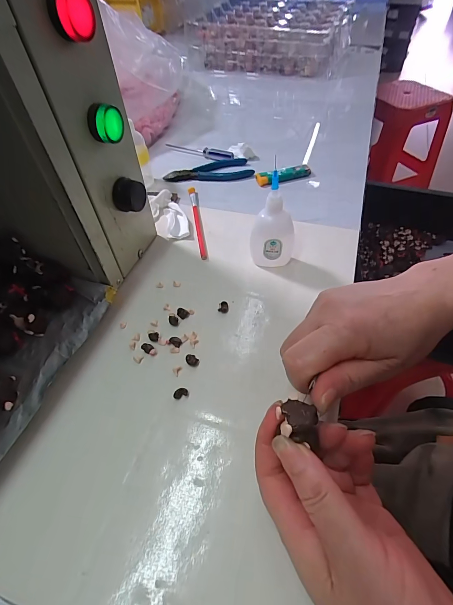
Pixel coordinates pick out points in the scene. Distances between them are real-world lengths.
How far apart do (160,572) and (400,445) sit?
273 mm

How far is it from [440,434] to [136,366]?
32.6 cm

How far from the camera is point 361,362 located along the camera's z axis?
7.88 inches

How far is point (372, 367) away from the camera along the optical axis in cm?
19.9

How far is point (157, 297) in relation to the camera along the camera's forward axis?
0.327 metres

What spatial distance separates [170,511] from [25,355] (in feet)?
0.587

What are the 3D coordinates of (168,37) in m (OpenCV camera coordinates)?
(-0.178, -0.807, 0.970)

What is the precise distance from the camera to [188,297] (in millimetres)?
326

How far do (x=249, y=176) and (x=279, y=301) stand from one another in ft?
0.773

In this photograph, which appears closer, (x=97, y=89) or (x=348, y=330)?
(x=348, y=330)

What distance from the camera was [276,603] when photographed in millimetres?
179

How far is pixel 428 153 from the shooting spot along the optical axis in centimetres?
149.1

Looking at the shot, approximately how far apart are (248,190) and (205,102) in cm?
50.5

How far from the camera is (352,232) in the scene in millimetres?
378

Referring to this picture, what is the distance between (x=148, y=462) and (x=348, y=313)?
174mm

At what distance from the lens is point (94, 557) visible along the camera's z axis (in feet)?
0.644

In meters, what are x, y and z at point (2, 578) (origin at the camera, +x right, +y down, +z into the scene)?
(-0.133, 0.164, 0.190)

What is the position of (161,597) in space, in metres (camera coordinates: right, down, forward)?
(-0.037, 0.169, 0.183)

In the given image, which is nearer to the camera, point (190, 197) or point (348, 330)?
point (348, 330)

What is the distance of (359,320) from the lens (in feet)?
0.649

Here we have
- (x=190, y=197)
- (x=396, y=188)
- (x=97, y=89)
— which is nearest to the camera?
(x=97, y=89)

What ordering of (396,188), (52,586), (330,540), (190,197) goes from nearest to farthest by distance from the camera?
(330,540) < (52,586) < (190,197) < (396,188)

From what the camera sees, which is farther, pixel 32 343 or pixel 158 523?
pixel 32 343
